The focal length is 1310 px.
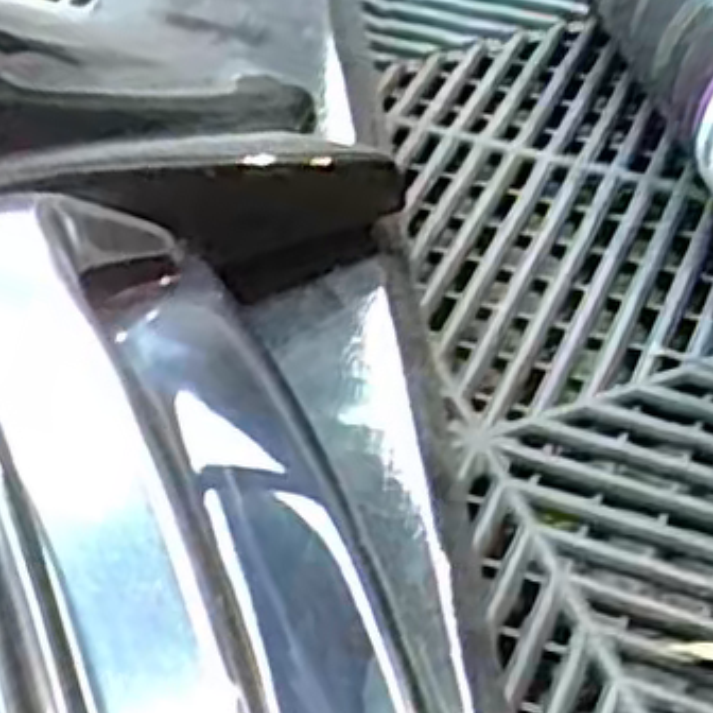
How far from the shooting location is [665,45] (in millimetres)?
453

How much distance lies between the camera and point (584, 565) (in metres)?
0.370

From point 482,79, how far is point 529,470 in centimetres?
19.8

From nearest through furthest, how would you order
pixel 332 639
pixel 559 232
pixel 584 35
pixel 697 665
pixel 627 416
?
pixel 332 639 → pixel 697 665 → pixel 627 416 → pixel 559 232 → pixel 584 35

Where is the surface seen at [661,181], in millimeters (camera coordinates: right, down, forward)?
(112, -64, 482)

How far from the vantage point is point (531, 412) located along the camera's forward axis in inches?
16.14

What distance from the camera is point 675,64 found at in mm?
451

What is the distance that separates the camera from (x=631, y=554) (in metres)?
0.374

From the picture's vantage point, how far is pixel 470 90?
0.527 m

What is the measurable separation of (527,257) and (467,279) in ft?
0.076

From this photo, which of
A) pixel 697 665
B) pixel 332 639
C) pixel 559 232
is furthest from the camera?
pixel 559 232

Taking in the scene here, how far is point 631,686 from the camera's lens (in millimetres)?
342

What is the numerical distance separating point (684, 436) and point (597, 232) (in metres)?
0.098

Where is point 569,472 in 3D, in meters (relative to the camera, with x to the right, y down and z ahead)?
(0.065, 0.035, 0.394)

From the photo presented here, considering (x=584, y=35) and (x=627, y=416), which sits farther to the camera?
(x=584, y=35)

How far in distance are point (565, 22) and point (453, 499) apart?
0.258 meters

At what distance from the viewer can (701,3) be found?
435 mm

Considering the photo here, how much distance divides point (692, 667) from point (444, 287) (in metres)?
0.165

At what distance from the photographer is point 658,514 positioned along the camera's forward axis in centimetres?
38.3

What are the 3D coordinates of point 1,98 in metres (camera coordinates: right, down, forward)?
(-0.096, -0.069, 0.363)

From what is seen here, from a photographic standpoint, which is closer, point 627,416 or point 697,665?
point 697,665

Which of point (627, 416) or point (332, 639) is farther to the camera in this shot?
point (627, 416)

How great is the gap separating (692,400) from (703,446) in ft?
0.057
